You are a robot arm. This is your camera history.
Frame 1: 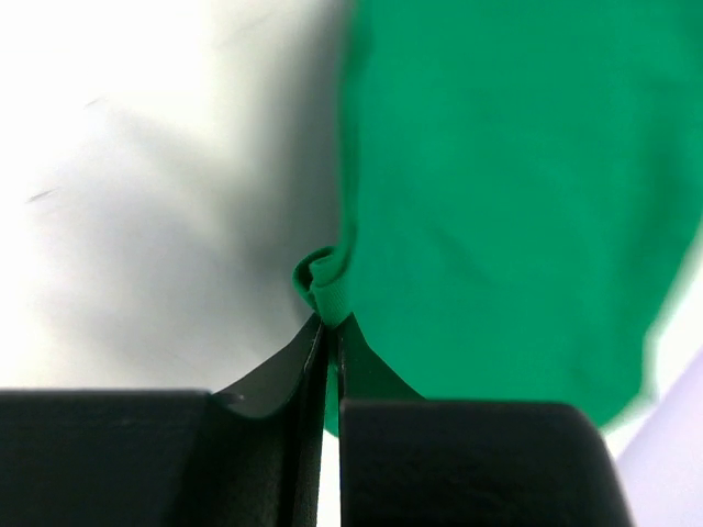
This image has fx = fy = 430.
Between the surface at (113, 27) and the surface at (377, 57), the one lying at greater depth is the surface at (377, 57).
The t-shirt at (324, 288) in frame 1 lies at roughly 13cm from the camera.
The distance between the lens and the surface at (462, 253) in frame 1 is 25cm.
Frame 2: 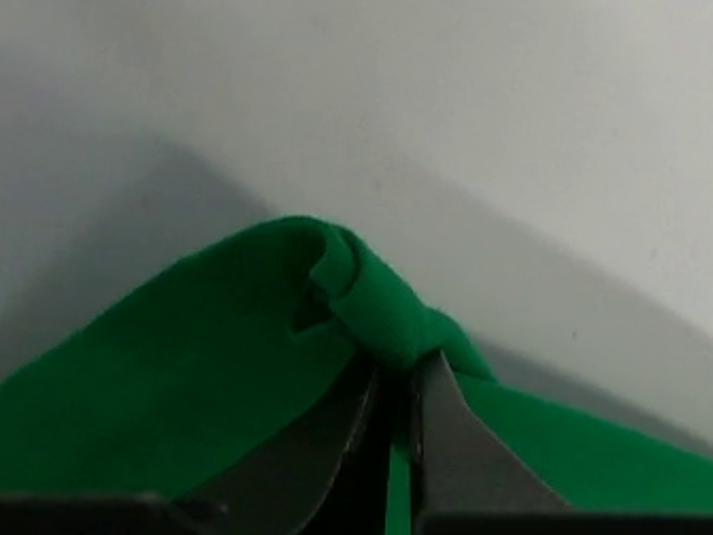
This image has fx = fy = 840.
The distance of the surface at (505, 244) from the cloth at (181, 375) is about 12cm.
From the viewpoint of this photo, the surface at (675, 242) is 31cm away.
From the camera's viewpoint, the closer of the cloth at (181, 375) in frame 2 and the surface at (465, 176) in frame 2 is the cloth at (181, 375) in frame 2.
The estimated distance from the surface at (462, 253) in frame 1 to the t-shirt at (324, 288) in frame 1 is 14cm.
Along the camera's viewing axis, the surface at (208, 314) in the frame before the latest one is 23cm out.
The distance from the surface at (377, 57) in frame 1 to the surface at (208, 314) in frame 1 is 16cm.
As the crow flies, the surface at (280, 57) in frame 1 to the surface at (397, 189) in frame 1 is 9cm.
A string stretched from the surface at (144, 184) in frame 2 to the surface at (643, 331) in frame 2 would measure 20cm.
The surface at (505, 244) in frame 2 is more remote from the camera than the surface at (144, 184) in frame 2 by 6cm.
